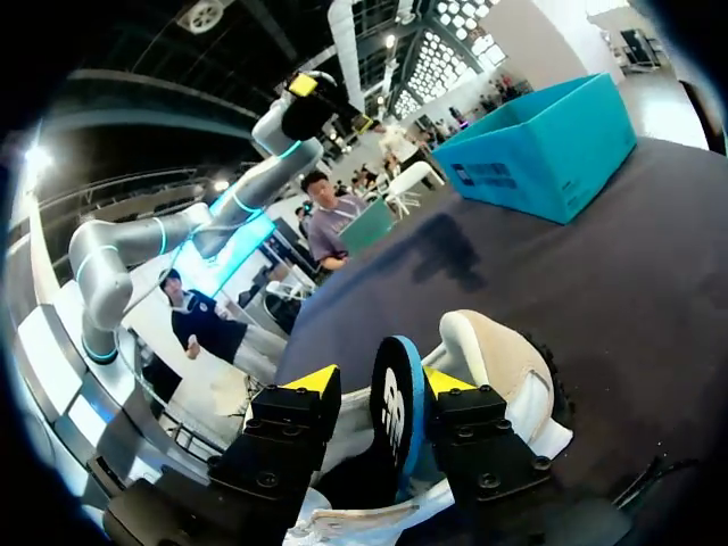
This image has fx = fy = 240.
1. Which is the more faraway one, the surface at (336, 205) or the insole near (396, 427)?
The surface at (336, 205)
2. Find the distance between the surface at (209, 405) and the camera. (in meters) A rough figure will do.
1.87 m
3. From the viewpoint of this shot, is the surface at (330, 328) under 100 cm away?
Yes
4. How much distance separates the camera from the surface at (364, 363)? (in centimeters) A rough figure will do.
34 cm
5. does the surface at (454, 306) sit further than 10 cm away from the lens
Yes
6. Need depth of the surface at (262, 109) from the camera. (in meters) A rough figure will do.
4.87 m
